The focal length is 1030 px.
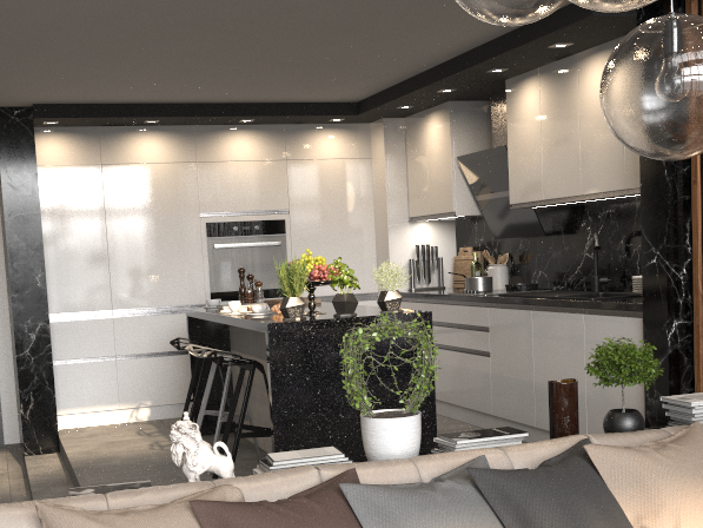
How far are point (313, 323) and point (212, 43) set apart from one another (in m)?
1.66

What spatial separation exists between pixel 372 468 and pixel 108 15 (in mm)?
2786

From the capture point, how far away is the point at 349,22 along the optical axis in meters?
5.41

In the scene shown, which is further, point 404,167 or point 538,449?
point 404,167

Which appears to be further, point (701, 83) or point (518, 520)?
point (518, 520)

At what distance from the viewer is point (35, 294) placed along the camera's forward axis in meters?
7.48

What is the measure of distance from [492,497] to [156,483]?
10.3ft

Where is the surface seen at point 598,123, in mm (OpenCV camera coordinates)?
(1374, -774, 5870)

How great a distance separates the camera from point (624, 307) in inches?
211

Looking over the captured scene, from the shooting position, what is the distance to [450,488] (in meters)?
3.05

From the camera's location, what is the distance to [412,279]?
8.44 m

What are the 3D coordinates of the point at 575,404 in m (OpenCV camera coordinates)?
(0.83, 0.52, 3.82)

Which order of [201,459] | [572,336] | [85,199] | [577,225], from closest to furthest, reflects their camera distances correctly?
[201,459], [572,336], [577,225], [85,199]

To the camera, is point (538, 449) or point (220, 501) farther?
point (538, 449)

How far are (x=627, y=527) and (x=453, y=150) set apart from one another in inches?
192

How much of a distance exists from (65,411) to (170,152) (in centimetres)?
218

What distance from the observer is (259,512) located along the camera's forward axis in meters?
2.80

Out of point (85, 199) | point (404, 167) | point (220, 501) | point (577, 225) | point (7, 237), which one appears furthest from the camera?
point (404, 167)

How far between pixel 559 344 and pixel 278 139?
339 centimetres

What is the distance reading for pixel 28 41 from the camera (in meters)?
5.41

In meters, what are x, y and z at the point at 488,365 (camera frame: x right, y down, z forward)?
(0.91, 0.68, 6.86)

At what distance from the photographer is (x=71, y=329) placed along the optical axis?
7882mm

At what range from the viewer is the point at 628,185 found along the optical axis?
5622 millimetres
